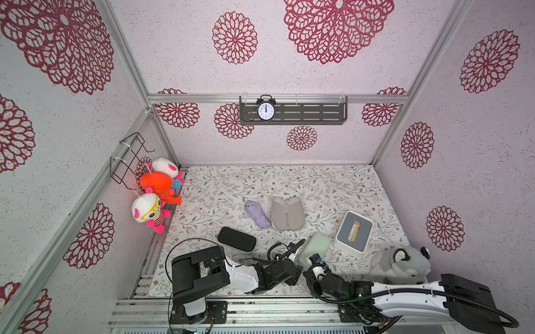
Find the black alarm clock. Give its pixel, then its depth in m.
(266, 110), 0.919 m
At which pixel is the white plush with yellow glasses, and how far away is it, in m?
(147, 207), 0.815 m
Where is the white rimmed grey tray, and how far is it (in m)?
(354, 232), 0.942 m
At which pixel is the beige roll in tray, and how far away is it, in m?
(352, 236), 0.929 m
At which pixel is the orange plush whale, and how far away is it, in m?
(160, 183), 0.897 m
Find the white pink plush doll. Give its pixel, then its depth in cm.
(162, 165), 95.5 cm
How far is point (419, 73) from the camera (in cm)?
86.7
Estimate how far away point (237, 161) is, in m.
1.27
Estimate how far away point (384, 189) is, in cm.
112.0
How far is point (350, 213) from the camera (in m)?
0.97
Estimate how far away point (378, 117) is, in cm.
105.5
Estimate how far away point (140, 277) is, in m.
0.86
